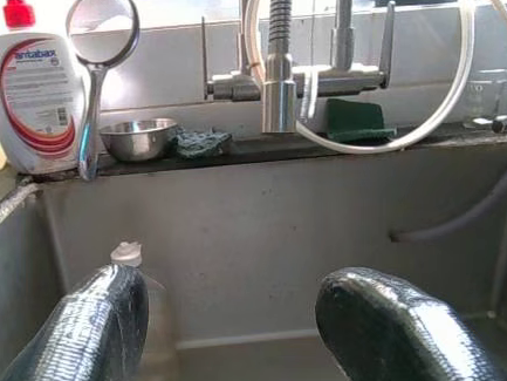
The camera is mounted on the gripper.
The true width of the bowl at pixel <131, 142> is 7.1 cm.
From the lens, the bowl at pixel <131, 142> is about 47.3 cm away.
